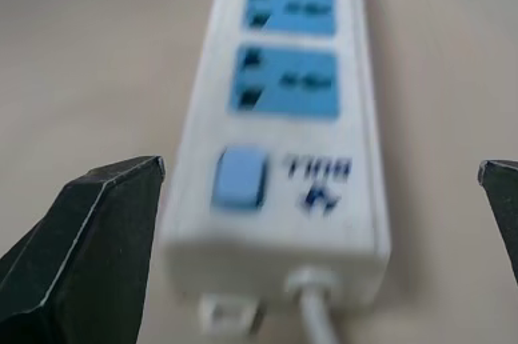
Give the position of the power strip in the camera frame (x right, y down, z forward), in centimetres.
-0.1, 2.4, 13.8
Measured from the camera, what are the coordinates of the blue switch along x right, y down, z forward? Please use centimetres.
-1.1, 1.3, 14.4
